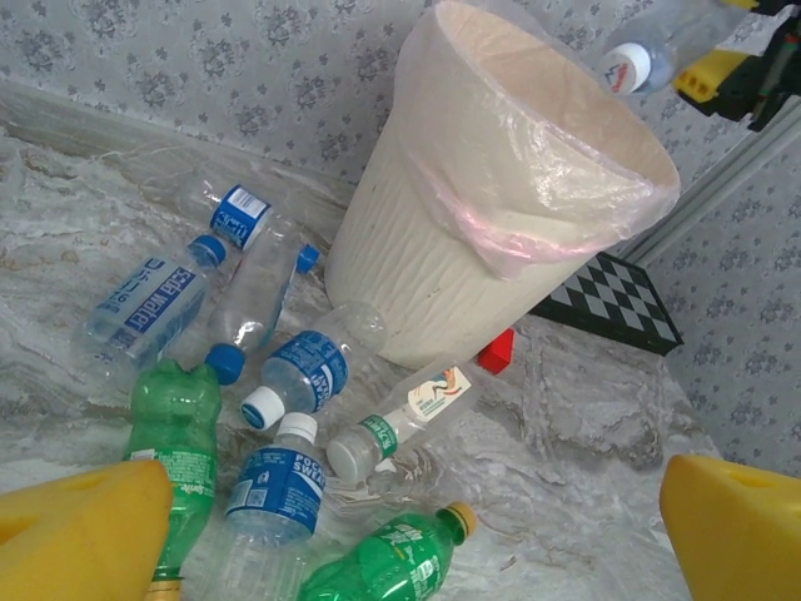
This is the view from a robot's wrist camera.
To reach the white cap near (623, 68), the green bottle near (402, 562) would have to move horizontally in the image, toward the right.
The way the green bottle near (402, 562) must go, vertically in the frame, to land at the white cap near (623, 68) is up.
